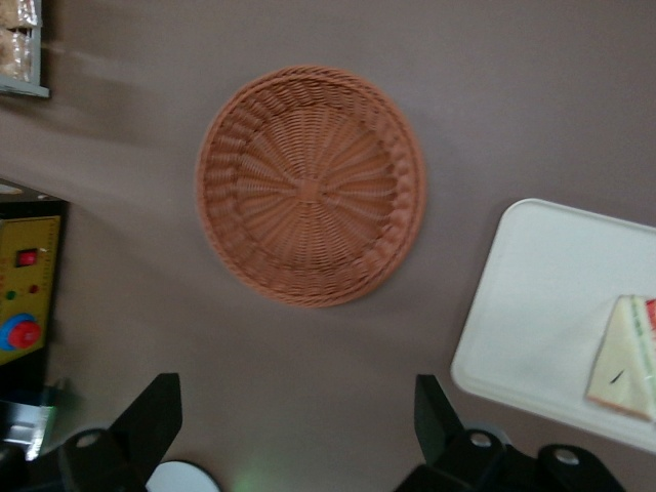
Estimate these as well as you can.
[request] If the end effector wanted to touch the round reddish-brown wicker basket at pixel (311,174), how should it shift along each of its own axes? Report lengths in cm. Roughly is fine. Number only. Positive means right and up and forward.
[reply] [-1, 9, 38]
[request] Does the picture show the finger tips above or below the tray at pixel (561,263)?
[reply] below
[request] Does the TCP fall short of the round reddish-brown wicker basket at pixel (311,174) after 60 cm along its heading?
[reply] no
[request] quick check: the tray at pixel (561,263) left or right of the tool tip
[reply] right
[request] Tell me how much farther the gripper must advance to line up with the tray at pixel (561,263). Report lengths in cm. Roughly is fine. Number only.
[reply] 32
